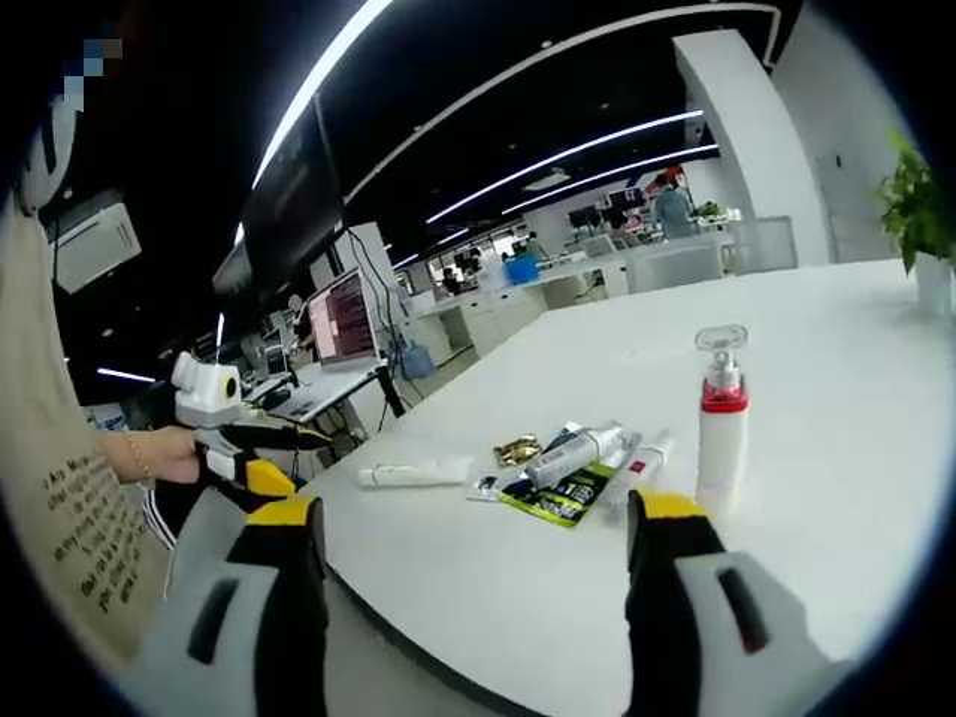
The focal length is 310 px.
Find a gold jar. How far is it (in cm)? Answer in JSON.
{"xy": [520, 450], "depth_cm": 42.6}
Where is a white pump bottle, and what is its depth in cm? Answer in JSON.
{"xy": [723, 418], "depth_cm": 15.5}
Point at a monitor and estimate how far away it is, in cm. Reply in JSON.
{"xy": [342, 323], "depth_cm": 77.3}
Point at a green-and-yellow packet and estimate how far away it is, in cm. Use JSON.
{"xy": [568, 495], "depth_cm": 30.3}
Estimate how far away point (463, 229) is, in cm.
515.2
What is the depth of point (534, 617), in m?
0.180
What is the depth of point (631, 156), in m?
4.148
